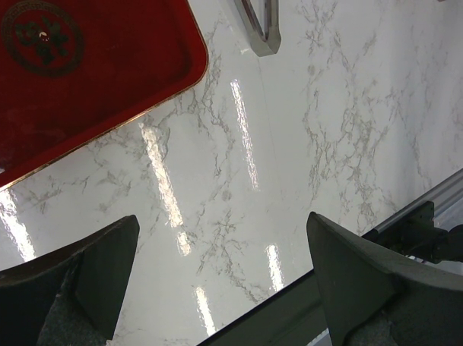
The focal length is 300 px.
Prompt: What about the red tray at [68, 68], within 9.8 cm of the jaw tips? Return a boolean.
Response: False

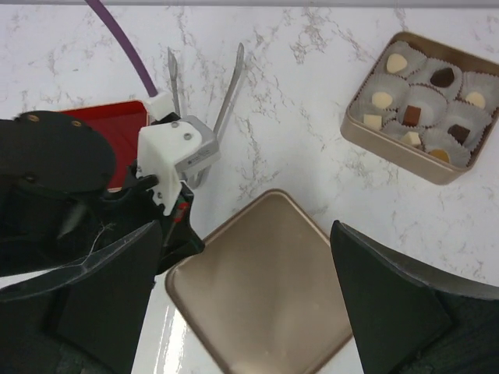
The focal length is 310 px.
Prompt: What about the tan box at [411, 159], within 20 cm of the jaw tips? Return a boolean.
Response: False

